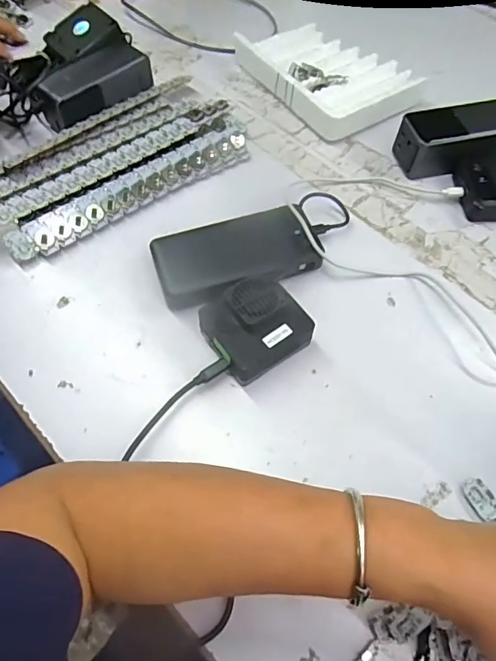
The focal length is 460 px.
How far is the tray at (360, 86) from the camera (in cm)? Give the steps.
Edge pixels: (235, 33), (405, 110)
Physical span ≈ 24.0 cm
Span in pixels = sqrt((405 - 235)^2 + (110 - 33)^2) = 187 px
Distance from the camera = focal length * physical span / span in pixels = 460 * 24.0 / 187 = 59.0 cm
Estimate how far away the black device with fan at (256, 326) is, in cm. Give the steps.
Edge pixels: (215, 352), (294, 299)
Physical span ≈ 8.1 cm
Span in pixels = sqrt((294 - 215)^2 + (352 - 299)^2) = 95 px
Distance from the camera = focal length * physical span / span in pixels = 460 * 8.1 / 95 = 39.2 cm
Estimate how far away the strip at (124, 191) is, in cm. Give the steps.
Edge pixels: (6, 247), (243, 131)
Physical span ≈ 28.2 cm
Span in pixels = sqrt((243 - 6)^2 + (247 - 131)^2) = 264 px
Distance from the camera = focal length * physical span / span in pixels = 460 * 28.2 / 264 = 49.1 cm
